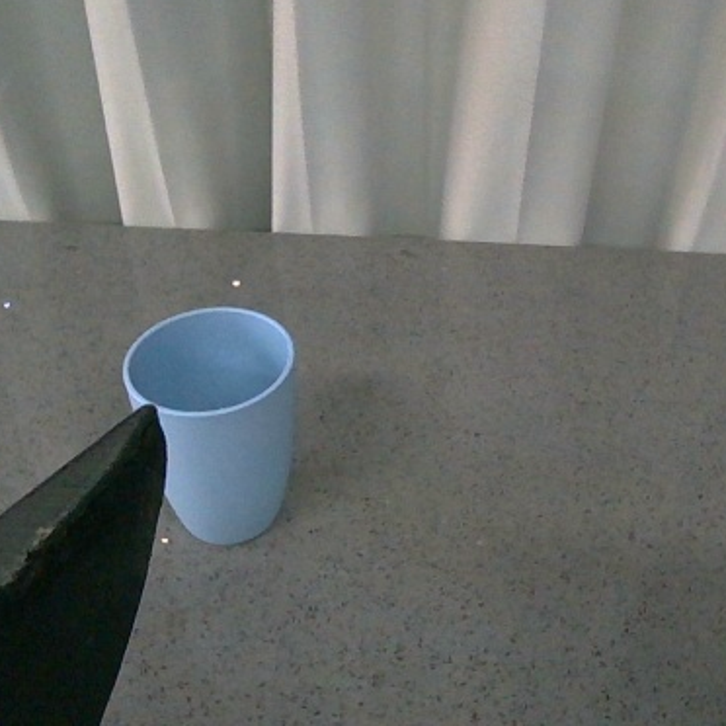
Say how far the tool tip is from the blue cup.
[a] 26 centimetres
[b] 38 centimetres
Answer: a
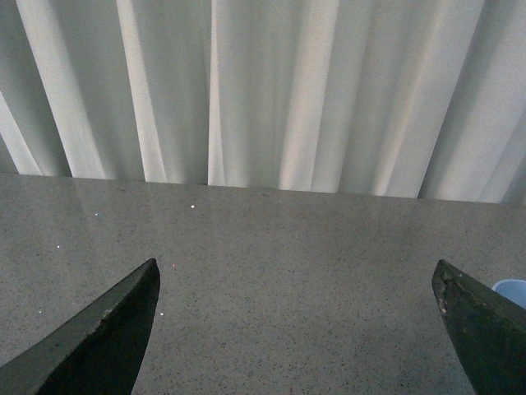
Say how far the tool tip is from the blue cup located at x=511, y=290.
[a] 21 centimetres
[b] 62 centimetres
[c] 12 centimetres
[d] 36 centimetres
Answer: d
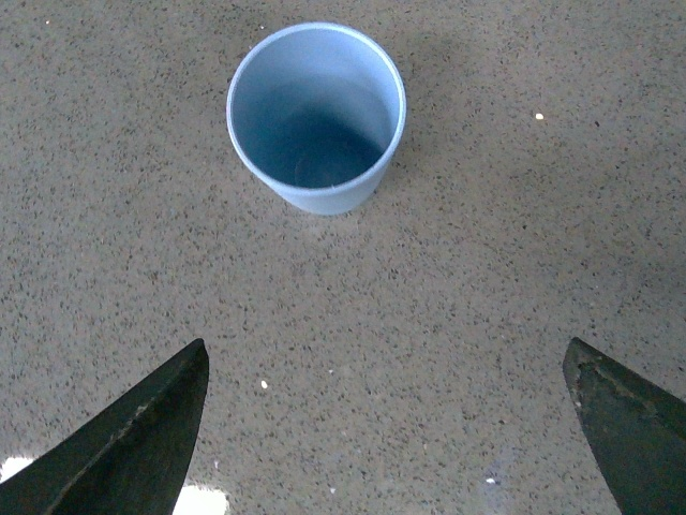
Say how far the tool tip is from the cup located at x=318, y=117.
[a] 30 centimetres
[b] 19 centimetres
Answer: b
